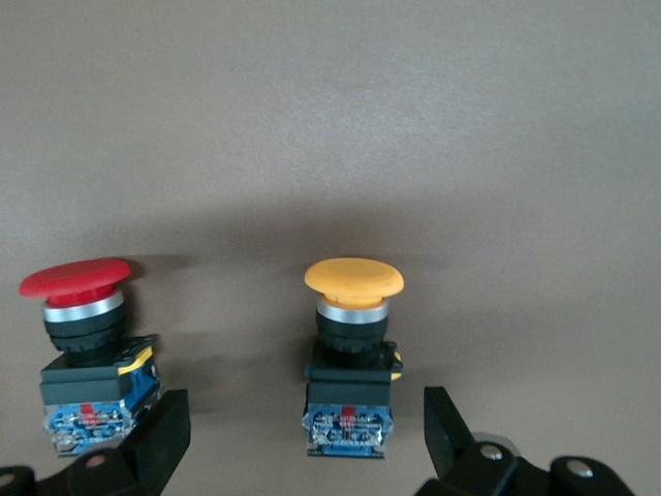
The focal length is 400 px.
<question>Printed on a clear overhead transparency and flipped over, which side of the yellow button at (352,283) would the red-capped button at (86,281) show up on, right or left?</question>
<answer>right</answer>
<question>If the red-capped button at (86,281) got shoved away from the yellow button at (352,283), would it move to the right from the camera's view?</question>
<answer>no</answer>
